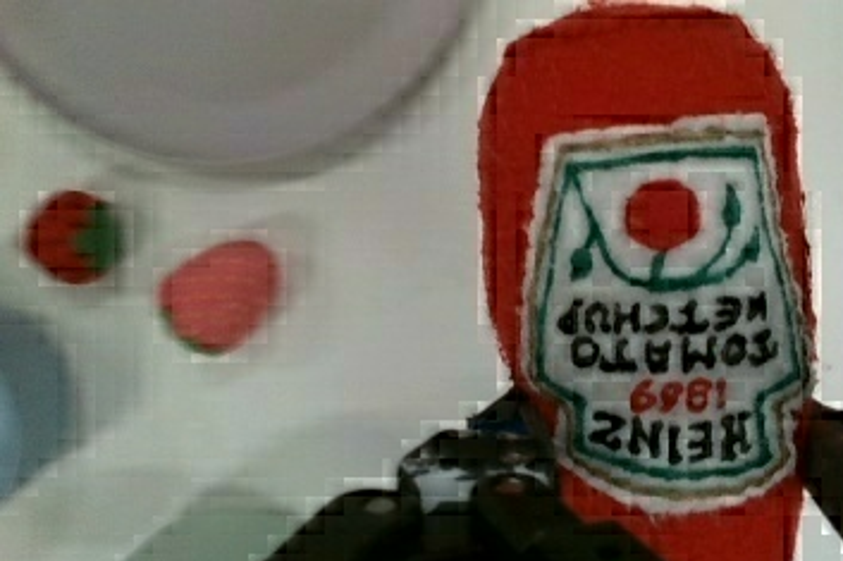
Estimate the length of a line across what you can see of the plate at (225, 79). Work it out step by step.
Real span ≈ 17.4 cm
Opposite edges: (25, 82), (411, 82)
Apparent span = 411 - 25 = 386 px
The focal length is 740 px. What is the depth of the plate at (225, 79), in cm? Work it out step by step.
Distance = focal length × real span / apparent span = 740 × 17.4 / 386 = 33.4 cm
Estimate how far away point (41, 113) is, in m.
0.330
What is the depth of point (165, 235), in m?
0.324
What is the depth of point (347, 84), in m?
0.325
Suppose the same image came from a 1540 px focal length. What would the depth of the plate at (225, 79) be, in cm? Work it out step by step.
Distance = focal length × real span / apparent span = 1540 × 17.4 / 386 = 69.4 cm
